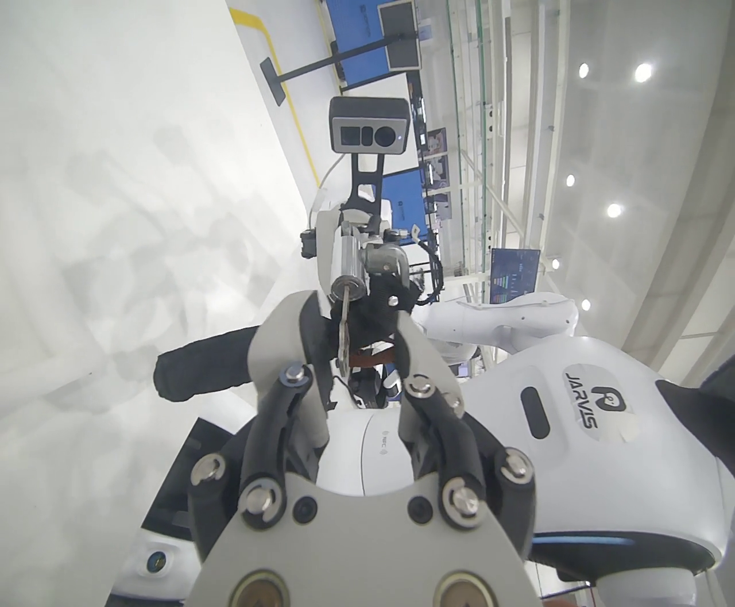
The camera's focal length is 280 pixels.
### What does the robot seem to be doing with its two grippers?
It seems to be bringing its two grippers together near a thin metal object, perhaps to handle it or pass it across.

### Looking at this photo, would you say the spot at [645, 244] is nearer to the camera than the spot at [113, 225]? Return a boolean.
False

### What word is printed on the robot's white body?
The word JARVIS is printed on it.

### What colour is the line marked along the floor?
The line on the floor is yellow.

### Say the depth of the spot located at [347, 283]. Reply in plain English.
I'd say 14.8 cm.

